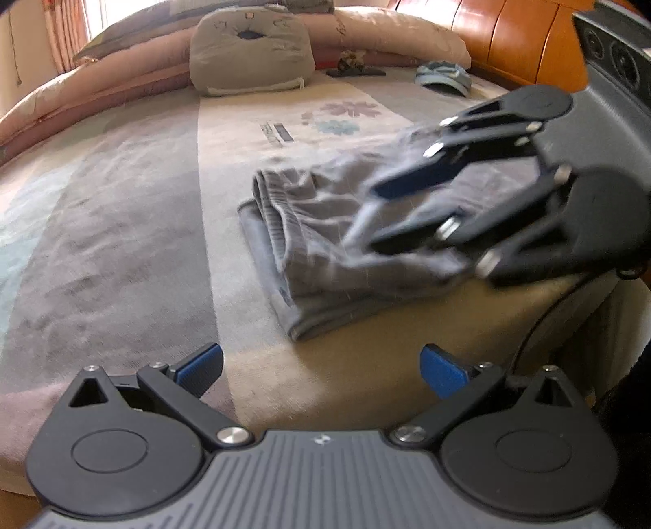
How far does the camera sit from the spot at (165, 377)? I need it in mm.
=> roughly 86 mm
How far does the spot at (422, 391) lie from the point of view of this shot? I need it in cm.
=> roughly 17.2 cm
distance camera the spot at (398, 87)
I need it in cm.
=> roughly 62.7 cm
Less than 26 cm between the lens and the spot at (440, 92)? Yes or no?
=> no
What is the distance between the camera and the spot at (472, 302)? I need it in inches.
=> roughly 8.2 in
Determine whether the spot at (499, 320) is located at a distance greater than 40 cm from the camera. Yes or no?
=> no
